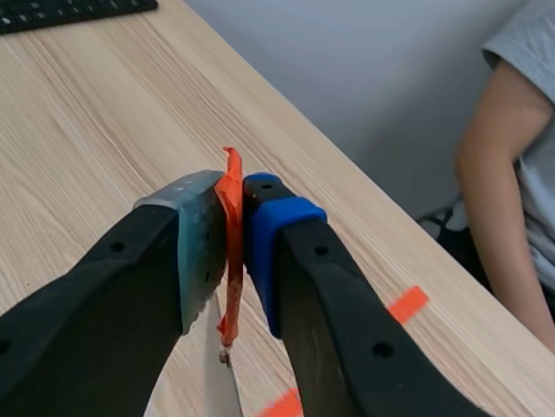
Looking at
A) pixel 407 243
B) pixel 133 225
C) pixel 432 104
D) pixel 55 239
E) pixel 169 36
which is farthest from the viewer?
pixel 432 104

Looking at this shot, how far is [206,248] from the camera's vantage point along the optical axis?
0.378 ft

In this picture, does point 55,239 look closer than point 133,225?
No

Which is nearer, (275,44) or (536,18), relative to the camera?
(536,18)

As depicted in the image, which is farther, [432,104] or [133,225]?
[432,104]

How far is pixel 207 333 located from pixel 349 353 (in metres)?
0.357

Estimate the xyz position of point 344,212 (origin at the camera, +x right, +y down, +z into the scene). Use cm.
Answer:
(7.0, 0.4, 52.5)

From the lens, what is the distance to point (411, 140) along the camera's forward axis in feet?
3.292

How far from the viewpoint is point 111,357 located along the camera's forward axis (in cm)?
8.2

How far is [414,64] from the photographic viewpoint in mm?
867

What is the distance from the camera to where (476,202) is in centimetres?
73.6

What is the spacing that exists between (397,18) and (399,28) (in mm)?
20

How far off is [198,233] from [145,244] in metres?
0.022

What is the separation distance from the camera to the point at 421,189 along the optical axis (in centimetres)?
111.4

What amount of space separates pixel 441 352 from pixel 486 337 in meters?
0.056

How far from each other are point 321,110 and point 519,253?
0.438 meters

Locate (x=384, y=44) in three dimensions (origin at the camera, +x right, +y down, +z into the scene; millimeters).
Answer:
(182, -280, 837)

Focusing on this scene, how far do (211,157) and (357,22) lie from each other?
0.431 m

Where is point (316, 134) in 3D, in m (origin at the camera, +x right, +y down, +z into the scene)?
(0.046, -0.087, 0.588)

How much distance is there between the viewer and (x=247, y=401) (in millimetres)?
385

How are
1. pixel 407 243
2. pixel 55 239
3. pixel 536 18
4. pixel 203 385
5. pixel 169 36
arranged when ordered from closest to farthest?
1. pixel 203 385
2. pixel 55 239
3. pixel 407 243
4. pixel 169 36
5. pixel 536 18

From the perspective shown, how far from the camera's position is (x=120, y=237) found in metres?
0.091

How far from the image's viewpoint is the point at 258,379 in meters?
0.398
